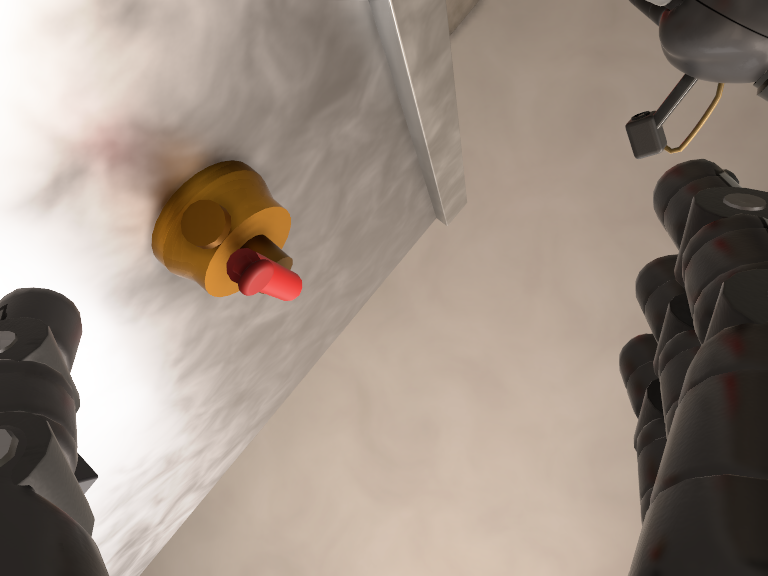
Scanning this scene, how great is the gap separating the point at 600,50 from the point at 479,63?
1.626 ft

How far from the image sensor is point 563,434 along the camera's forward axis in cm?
212.4

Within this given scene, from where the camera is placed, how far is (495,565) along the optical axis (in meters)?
2.097

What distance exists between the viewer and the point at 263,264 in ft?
0.853

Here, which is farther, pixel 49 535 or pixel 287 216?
pixel 287 216

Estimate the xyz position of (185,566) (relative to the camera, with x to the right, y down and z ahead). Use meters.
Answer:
(-0.817, 1.147, 2.304)

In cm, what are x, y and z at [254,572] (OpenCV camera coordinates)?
(-52.1, 114.4, 225.1)

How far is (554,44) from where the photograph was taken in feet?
7.747

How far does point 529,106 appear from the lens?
2.340 metres

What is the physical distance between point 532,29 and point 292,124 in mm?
2371

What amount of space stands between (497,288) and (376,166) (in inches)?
71.32

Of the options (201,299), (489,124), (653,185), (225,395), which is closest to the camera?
(201,299)

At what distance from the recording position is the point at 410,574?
2.145m

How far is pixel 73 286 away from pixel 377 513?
6.922 ft

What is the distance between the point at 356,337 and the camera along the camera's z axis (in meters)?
2.322

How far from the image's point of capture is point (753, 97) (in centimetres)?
218.6

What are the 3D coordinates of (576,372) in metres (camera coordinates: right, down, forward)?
(0.739, 0.325, 2.149)

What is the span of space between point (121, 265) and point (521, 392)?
6.649 feet

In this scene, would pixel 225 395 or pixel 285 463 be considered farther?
pixel 285 463

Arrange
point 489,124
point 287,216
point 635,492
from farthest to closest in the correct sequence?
point 489,124, point 635,492, point 287,216

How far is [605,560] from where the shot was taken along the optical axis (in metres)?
2.034

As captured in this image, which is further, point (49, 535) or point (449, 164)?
point (449, 164)

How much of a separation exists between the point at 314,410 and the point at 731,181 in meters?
2.287
